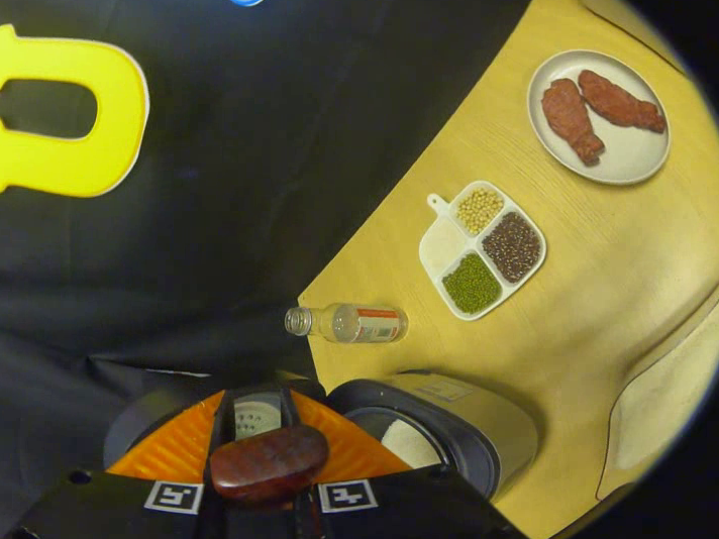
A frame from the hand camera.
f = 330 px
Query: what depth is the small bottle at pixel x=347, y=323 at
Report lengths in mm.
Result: Roughly 442mm
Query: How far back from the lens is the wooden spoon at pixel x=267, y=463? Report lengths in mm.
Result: Roughly 69mm
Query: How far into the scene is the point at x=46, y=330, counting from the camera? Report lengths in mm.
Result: Roughly 516mm
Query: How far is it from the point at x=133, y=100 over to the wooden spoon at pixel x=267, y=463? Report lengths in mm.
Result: Roughly 470mm
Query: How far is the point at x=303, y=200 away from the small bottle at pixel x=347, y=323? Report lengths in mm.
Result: Roughly 253mm
